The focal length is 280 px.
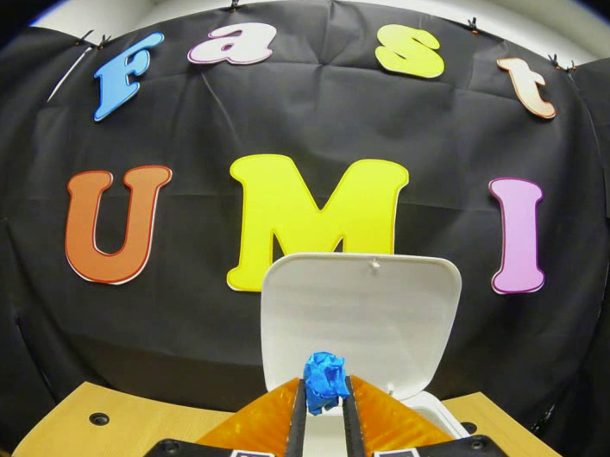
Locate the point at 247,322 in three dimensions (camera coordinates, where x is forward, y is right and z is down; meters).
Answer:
(0.514, -0.119, 0.209)

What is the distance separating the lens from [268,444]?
0.213 feet

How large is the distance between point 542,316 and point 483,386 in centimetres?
27.6

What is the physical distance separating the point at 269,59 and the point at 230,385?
854 mm

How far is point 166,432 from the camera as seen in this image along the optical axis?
1.274ft

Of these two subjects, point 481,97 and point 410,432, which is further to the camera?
point 481,97

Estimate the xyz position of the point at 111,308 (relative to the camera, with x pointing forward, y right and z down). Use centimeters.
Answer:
(48.5, -44.1, 18.1)

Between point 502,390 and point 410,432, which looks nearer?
point 410,432

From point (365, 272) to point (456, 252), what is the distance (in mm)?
399

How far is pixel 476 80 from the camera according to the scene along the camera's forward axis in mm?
534

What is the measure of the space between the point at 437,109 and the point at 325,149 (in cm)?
29.1

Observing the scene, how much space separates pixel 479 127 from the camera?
526 millimetres

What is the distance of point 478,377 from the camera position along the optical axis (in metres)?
0.504

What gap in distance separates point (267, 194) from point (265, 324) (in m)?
0.342

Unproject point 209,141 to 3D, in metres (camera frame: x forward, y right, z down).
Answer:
(0.526, -0.199, -0.208)

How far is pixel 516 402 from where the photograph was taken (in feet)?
1.634

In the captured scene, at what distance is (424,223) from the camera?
513mm

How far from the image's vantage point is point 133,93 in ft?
1.736

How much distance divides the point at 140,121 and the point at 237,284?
49.2 cm

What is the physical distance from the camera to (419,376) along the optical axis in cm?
22.8
